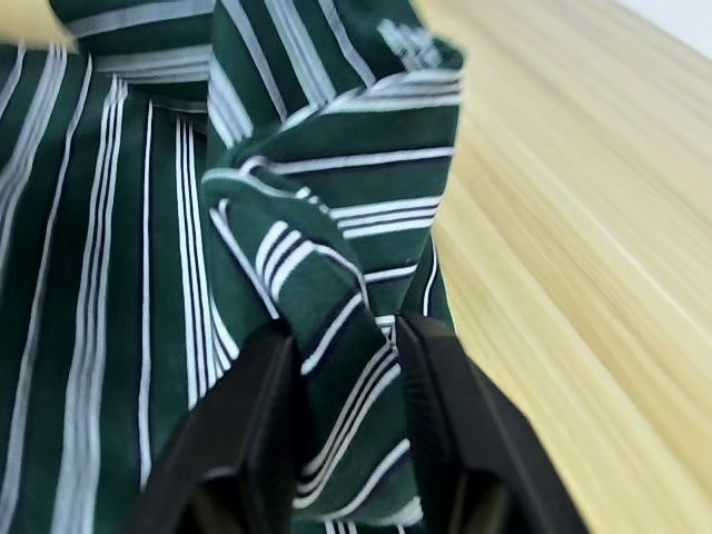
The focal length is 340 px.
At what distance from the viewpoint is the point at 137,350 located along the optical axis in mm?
128

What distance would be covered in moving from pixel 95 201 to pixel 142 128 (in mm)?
57

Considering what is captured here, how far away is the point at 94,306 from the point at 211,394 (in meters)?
0.10

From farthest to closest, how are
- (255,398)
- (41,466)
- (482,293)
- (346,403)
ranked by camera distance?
1. (482,293)
2. (41,466)
3. (346,403)
4. (255,398)

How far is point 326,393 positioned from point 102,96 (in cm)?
22.6

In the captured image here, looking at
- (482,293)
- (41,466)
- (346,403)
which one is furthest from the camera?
(482,293)

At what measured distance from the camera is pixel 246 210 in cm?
9.3

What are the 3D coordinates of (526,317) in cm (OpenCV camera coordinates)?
(8.3, 1.4, 16.4)

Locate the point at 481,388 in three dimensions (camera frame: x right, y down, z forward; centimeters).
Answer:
(2.4, 1.9, 6.4)

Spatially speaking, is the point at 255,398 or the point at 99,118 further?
the point at 99,118

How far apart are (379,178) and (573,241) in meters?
0.14

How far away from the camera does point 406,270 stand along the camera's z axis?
12.9cm

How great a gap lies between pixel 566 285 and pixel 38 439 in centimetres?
23.3

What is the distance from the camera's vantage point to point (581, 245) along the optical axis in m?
0.20

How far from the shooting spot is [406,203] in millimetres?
127

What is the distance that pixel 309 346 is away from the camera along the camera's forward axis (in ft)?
0.25

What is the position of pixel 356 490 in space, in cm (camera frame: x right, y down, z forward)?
(0.0, 5.4, 9.0)

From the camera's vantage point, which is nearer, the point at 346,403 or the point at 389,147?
the point at 346,403

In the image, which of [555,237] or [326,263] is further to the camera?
[555,237]

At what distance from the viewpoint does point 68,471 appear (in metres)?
0.11

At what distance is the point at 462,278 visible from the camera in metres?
0.17

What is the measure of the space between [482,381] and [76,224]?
0.18 m

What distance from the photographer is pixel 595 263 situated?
193 millimetres
